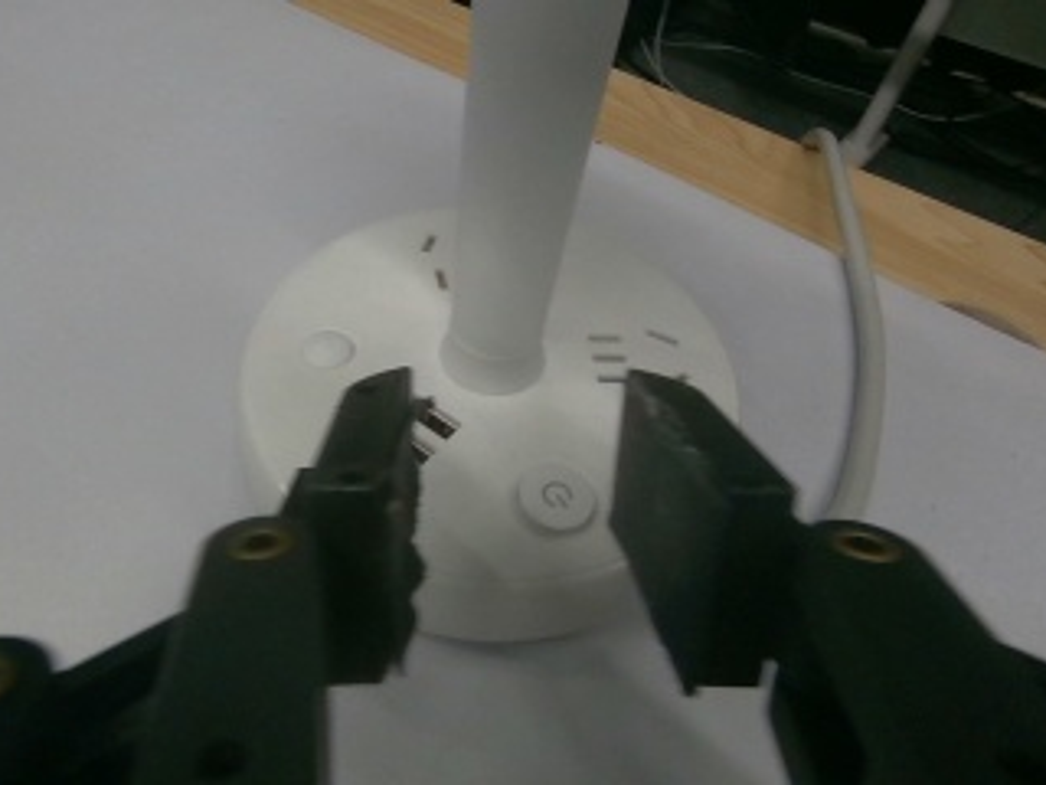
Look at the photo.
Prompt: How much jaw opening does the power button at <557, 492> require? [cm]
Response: Measured across, the power button at <557, 492> comes to 1.5 centimetres.

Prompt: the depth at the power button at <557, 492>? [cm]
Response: The power button at <557, 492> sits 14.3 centimetres from the camera.

